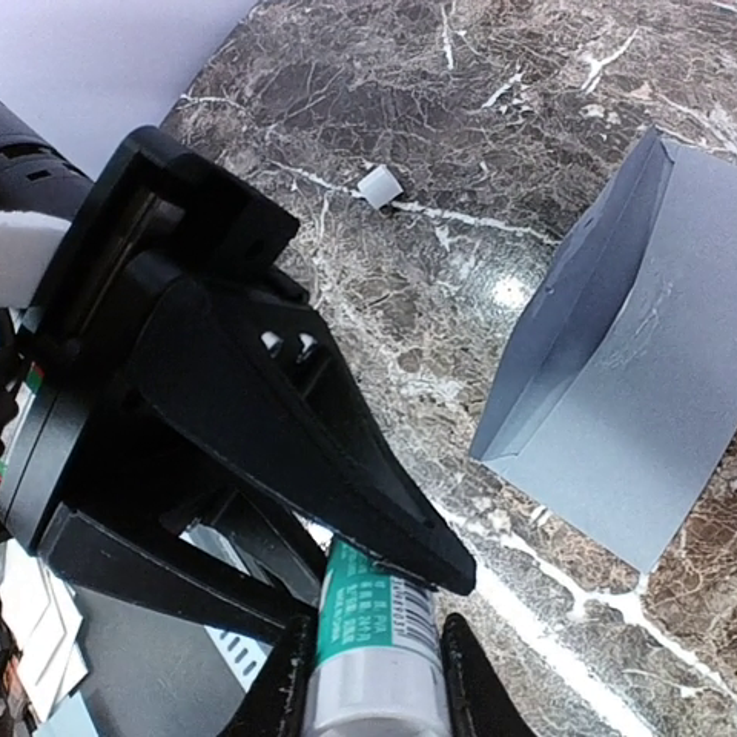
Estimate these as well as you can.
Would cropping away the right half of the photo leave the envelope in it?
no
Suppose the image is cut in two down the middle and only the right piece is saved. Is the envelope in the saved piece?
yes
